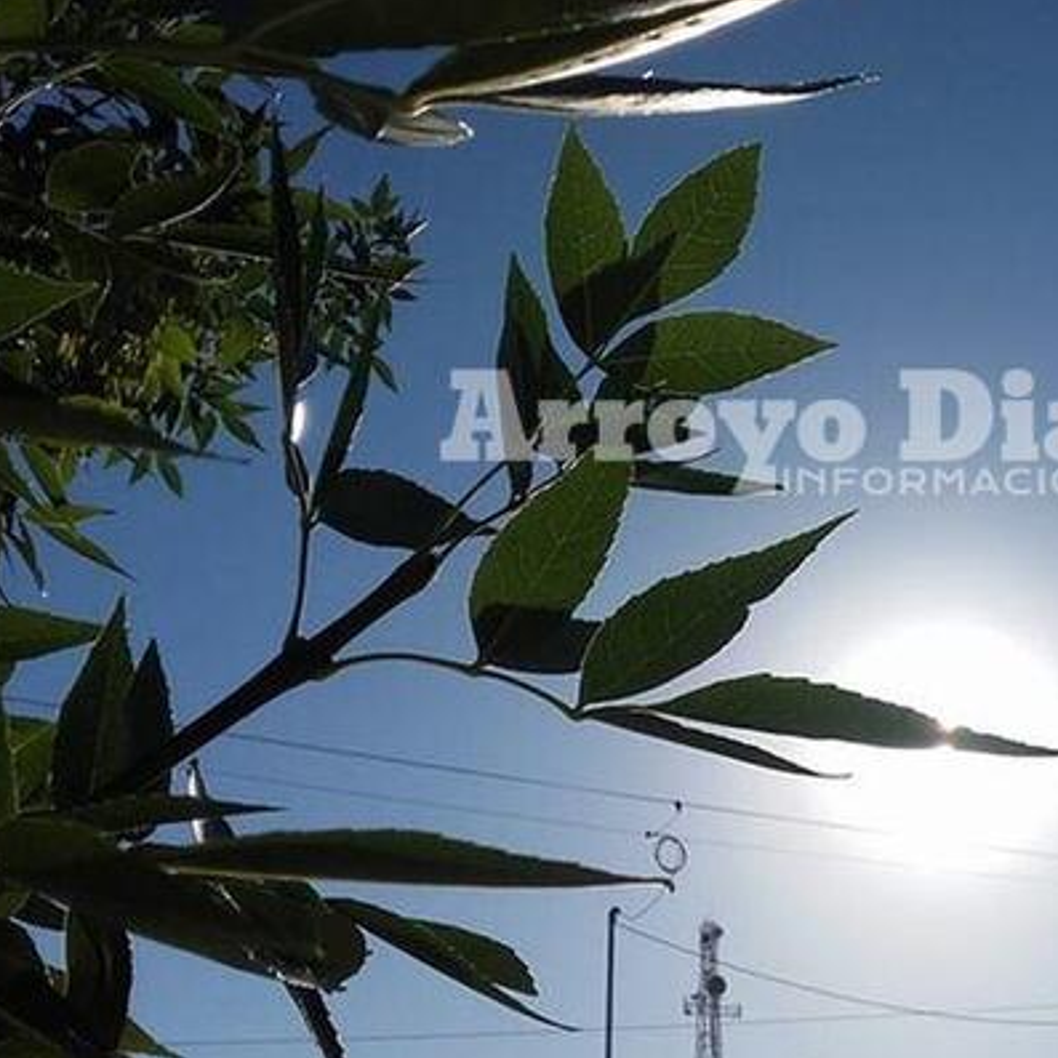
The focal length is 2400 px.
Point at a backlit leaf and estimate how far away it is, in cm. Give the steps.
Location: (374, 862)
Endpoints: (139, 851), (640, 878)
Span in pixels = √((640 - 139)² + (878 - 851)²) = 502 px
Real span ≈ 5.6 cm
Distance = focal length · real span / span in pixels = 2400 · 5.6 / 502 = 26.8 cm
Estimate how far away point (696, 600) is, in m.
0.336
